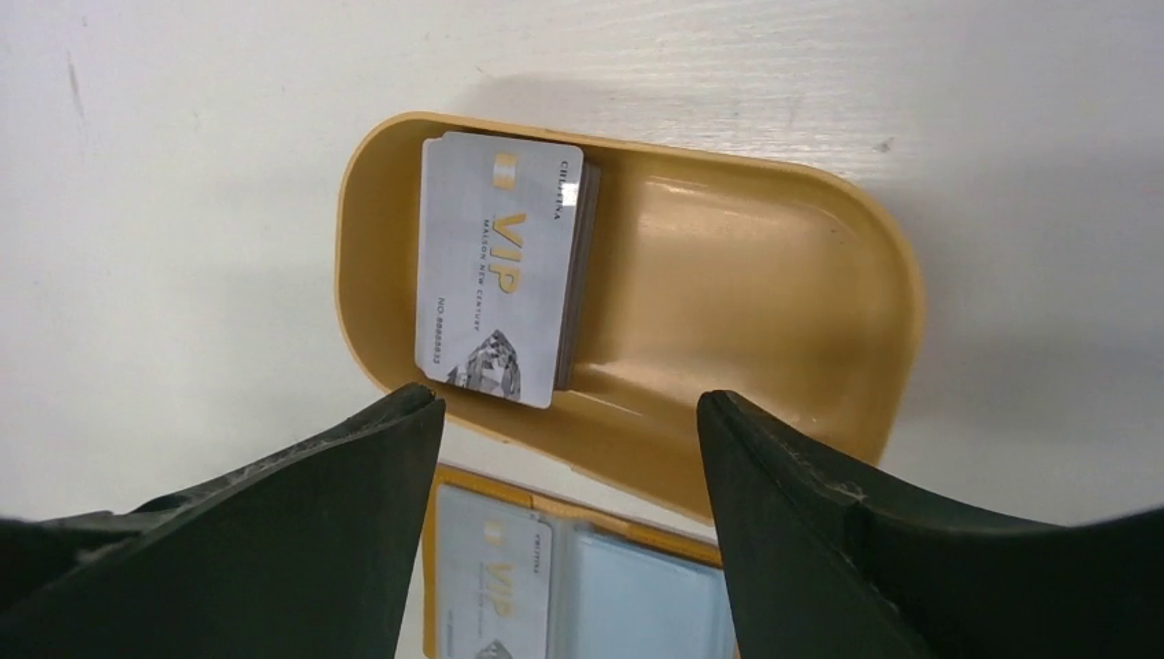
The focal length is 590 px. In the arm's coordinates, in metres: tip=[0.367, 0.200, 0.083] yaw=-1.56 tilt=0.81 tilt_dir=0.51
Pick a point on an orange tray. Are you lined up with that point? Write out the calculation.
Orange tray: at (754, 280)
Spot straight below the gripper: (660, 346)
Gap right in the image ~ 0.031 m
Gap up in the image ~ 0.026 m
Image right, in the arm's axes = (cos(yaw), sin(yaw)) = (cos(-1.56), sin(-1.56)) = (0.011, -1.000)
Image up, in the arm's axes = (-sin(yaw), cos(yaw)) = (1.000, 0.011)
Move = gap right * image right + gap up * image up = 0.031 * (0.011, -1.000) + 0.026 * (1.000, 0.011) = (0.026, -0.031) m
Goal = tip + move = (0.367, 0.200) + (0.026, -0.031) = (0.393, 0.169) m
Length of the move = sqrt(0.026**2 + (-0.031)**2) = 0.040 m
Lined up (within 0.02 m)? 0.040 >= 0.02, so no
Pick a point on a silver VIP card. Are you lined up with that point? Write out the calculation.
Silver VIP card: at (494, 541)
Spot straight below the gripper: (660, 346)
Gap right in the image ~ -0.070 m
Gap up in the image ~ -0.092 m
Image right, in the arm's axes = (cos(yaw), sin(yaw)) = (cos(-1.56), sin(-1.56)) = (0.011, -1.000)
Image up, in the arm's axes = (-sin(yaw), cos(yaw)) = (1.000, 0.011)
Move = gap right * image right + gap up * image up = -0.070 * (0.011, -1.000) + (-0.092) * (1.000, 0.011) = (-0.093, 0.069) m
Goal = tip + move = (0.367, 0.200) + (-0.093, 0.069) = (0.274, 0.269) m
Length of the move = sqrt((-0.093)**2 + 0.069**2) = 0.116 m
Lined up (within 0.02 m)? 0.116 >= 0.02, so no
